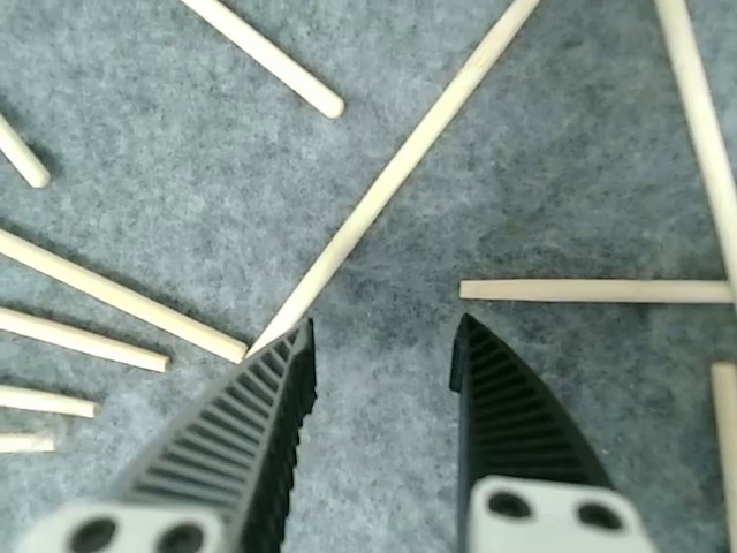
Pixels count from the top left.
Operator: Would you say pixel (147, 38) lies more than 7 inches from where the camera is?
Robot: no
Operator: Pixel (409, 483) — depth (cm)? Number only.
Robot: 14.5
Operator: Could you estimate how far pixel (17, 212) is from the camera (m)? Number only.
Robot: 0.146
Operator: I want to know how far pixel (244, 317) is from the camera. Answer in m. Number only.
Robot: 0.144
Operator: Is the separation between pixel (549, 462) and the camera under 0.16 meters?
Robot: yes
